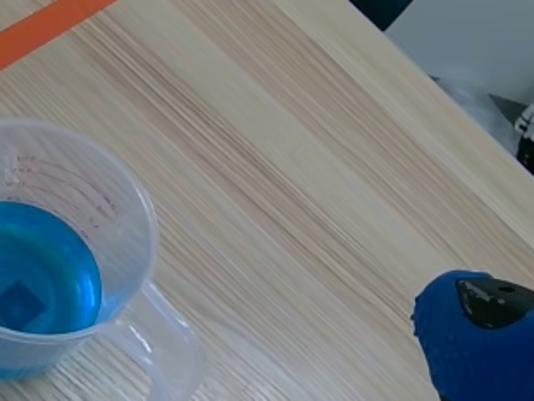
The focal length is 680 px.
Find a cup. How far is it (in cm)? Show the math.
Pixel: (43, 166)
Edge pixels: (3, 378), (107, 153)
Size in pixels = √((107 − 3)² + (378 − 153)²) = 248 px
True size ≈ 10.3 cm
Depth = focal length × true size ÷ size in pixels = 680 × 10.3 ÷ 248 = 28.2 cm
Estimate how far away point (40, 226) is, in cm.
31.0
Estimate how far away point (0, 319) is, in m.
0.306
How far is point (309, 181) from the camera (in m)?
0.439
